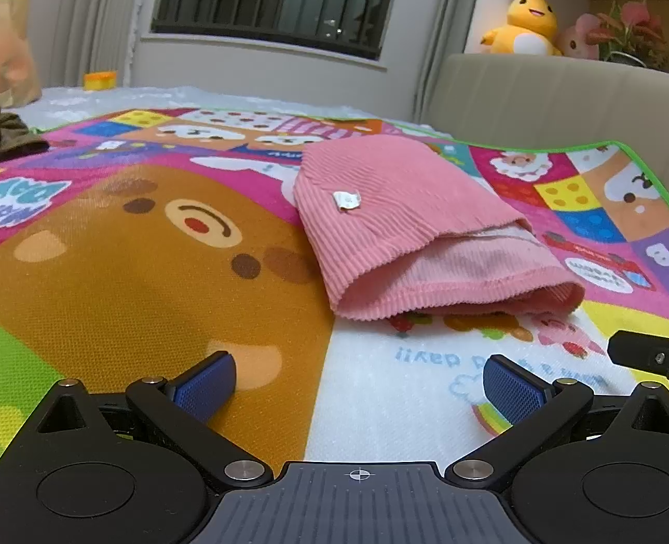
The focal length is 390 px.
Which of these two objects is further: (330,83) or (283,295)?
(330,83)

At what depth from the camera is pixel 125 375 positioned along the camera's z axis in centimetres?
13.4

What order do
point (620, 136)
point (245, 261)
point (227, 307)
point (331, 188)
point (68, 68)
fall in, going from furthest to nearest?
point (68, 68) → point (620, 136) → point (331, 188) → point (245, 261) → point (227, 307)

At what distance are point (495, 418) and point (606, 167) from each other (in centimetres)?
60.9

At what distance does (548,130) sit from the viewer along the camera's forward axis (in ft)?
2.387

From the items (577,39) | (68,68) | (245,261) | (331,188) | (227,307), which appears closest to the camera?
(227,307)

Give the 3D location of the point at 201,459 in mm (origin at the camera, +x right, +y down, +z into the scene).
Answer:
(-26, 36, 66)

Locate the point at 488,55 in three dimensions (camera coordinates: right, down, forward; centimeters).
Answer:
(46.9, -67.3, 100.8)

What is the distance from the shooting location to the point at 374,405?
6.10 inches

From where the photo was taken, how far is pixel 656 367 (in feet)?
0.431

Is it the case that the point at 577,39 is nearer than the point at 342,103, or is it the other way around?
the point at 577,39

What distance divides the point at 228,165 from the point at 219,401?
0.819 feet

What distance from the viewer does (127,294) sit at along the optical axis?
16.4cm

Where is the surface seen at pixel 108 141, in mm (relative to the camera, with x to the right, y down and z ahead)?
(-317, -178, 453)

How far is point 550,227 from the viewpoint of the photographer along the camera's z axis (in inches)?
18.20

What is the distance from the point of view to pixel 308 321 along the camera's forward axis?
19.8 cm

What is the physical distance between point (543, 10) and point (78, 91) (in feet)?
5.292

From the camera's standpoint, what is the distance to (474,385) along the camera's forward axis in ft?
0.558

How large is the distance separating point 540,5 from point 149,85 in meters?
1.986

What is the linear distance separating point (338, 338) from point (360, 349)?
0.042 ft

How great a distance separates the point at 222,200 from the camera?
0.872ft

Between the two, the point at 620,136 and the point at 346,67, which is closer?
the point at 620,136

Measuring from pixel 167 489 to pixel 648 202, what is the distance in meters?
0.657
